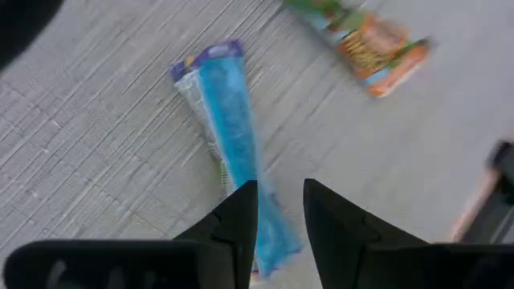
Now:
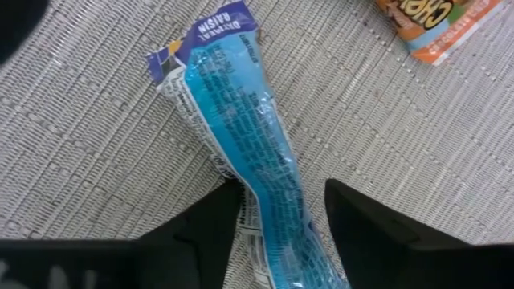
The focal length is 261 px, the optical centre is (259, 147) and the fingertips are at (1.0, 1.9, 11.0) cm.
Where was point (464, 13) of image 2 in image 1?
[397, 66]
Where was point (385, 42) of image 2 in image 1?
[346, 79]
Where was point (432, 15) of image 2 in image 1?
[374, 64]
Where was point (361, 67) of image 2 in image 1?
[328, 93]
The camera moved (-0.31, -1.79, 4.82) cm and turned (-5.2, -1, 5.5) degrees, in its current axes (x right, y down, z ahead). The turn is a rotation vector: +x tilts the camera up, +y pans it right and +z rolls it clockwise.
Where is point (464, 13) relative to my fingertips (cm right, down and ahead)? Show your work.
Same point in image 1: (397, 66)
Lens distortion: small
With the camera's turn undone = (397, 66) rotated by (5.2, 1, -5.5) degrees = (398, 24)
Shift in x = 398 - 464 = -66 px
Pixels from centre = 398 - 259 = 139 px
Depth = (focal length * move right - pixels from centre * move ahead) / shift = (261 * (-0.31) - 139 * 4.82) / (-66) = (-80.91 - 669.98) / (-66) = -750.89 / (-66) = 11.4 cm
Right of the camera: about 9.1 cm
Down from the camera: about -5.9 cm
Offset = (right, down, depth) - fingertips = (9.1, -5.9, 11.4) - (1.0, 1.9, 11.0) = (8.1, -7.8, 0.4) cm
Would the fingertips close on that exact spot? no
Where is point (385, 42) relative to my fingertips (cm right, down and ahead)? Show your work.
Same point in image 1: (346, 79)
Lens distortion: small
With the camera's turn undone = (346, 79) rotated by (5.2, 1, -5.5) degrees = (345, 44)
Shift in x = 345 - 385 = -40 px
Pixels from centre = 345 - 259 = 86 px
Depth = (focal length * move right - pixels from centre * move ahead) / shift = (261 * (-0.31) - 86 * 4.82) / (-40) = (-80.91 - 414.52) / (-40) = -495.43 / (-40) = 12.4 cm
Right of the camera = (x - centre x) * depth / focal length = (385 - 259) * 12.4 / 261 = 6.0 cm
Down from the camera = (y - centre y) * depth / focal length = (42 - 147) * 12.4 / 261 = -5.0 cm
Offset = (right, down, depth) - fingertips = (6.0, -5.0, 12.4) - (1.0, 1.9, 11.0) = (5.0, -6.9, 1.4) cm
Would the fingertips close on that exact spot? no
